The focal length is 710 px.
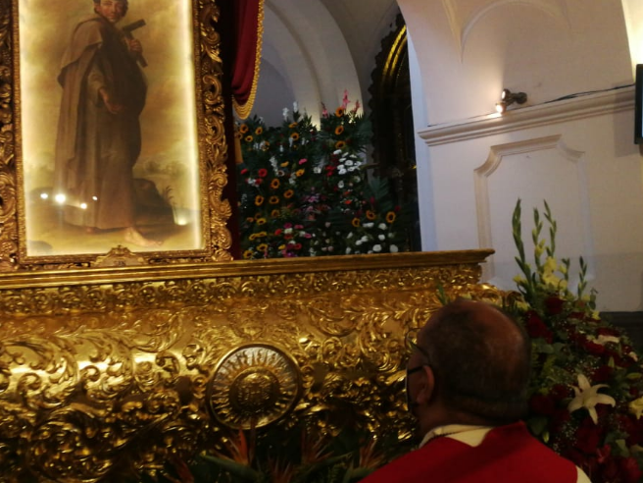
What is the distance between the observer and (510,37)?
201 inches

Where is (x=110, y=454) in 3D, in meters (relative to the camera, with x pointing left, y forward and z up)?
(0.70, 2.34, -0.70)

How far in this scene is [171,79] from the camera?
407 centimetres

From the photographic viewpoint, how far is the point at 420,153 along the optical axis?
5.79 metres

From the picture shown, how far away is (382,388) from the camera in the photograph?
2749mm

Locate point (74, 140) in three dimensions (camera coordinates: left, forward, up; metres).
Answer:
(1.35, 3.82, 0.55)

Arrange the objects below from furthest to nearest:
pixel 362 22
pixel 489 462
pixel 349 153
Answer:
1. pixel 362 22
2. pixel 349 153
3. pixel 489 462

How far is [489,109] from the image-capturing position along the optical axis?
523 centimetres

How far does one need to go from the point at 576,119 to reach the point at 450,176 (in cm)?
103

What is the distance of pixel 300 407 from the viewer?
2.60m

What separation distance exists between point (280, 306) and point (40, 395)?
917mm

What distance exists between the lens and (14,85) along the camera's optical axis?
3727mm

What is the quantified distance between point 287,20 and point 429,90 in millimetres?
3128

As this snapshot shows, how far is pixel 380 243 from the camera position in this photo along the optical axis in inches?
217

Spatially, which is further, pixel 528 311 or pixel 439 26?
pixel 439 26

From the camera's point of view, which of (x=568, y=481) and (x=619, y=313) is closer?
(x=568, y=481)

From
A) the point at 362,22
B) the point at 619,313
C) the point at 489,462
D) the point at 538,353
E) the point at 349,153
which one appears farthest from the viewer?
the point at 362,22

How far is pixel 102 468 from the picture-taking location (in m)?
2.32

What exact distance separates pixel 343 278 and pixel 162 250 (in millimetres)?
1442

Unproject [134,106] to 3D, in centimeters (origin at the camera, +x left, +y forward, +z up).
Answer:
(105, 396, 76)

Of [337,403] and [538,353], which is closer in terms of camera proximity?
[538,353]

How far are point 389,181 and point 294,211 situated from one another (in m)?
2.50

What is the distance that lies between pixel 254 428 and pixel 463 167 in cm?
339
